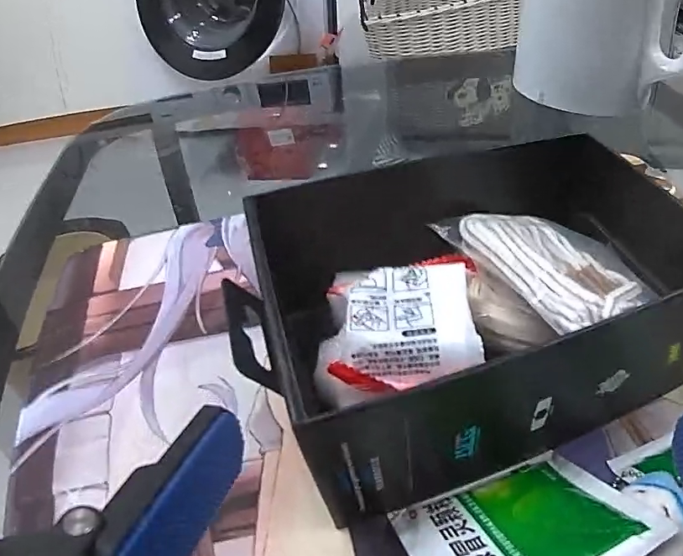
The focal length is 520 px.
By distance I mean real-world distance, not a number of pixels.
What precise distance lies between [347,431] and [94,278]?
24.2 cm

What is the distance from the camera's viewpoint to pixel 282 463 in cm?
20.4

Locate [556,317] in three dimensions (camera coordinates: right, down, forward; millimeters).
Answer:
(78, 15, 176)

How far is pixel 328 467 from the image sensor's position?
0.492 ft

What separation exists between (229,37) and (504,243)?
50.24 inches

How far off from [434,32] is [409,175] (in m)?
0.910

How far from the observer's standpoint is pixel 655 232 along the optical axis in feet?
0.664

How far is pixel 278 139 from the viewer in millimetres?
443

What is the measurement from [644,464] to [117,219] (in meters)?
0.371

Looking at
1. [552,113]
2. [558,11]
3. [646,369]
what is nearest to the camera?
[646,369]

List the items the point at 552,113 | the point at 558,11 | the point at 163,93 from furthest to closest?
1. the point at 163,93
2. the point at 552,113
3. the point at 558,11

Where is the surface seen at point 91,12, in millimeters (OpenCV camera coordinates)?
(-863, -823, 1378)

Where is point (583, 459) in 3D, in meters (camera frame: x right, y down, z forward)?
(0.095, 0.076, 0.184)

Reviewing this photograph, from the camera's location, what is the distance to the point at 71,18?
140.2cm

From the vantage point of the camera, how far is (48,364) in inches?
10.22

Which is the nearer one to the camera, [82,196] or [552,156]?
[552,156]

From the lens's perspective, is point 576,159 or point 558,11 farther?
point 558,11

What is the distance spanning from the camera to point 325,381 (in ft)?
0.631

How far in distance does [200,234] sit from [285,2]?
110.0 cm

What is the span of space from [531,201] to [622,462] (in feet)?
0.463

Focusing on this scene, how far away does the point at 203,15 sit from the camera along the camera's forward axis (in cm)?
132.7

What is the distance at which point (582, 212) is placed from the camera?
25.6cm

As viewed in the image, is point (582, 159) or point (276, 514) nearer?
point (276, 514)
